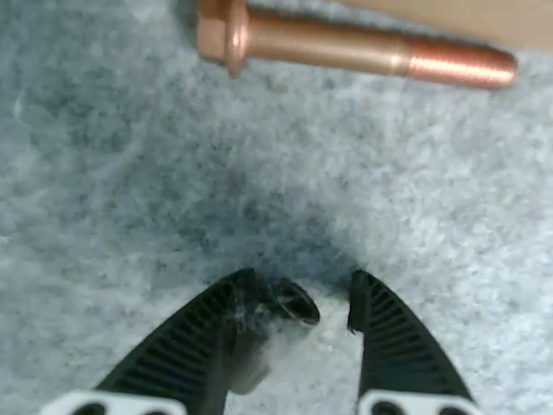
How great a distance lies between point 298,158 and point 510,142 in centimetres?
5.6

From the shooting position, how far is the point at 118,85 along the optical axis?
10.1 cm

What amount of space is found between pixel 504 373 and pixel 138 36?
149mm

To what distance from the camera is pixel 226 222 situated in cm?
11.4

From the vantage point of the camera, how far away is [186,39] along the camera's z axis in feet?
0.318

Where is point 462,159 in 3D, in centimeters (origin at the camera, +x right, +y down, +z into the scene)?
(4.7, -1.3, 10.5)

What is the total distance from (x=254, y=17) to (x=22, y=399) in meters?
0.152

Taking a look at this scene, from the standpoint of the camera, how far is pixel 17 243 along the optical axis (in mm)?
118

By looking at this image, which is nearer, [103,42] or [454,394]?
[454,394]

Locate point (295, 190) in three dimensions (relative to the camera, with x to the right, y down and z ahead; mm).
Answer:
(3, -5, 109)

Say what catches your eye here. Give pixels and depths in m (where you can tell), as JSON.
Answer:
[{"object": "copper bolt", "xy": [346, 47], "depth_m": 0.089}, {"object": "short dark sleeve", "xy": [289, 304], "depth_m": 0.111}, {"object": "cardboard box wall", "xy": [449, 11]}]

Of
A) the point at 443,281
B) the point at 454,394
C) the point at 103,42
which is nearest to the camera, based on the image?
the point at 454,394

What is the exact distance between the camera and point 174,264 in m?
0.119

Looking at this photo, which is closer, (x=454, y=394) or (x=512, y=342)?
(x=454, y=394)

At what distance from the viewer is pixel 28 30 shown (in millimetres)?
97

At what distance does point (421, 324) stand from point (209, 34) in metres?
0.084

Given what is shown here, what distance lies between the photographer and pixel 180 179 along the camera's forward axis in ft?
0.359

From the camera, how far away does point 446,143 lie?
0.340 ft
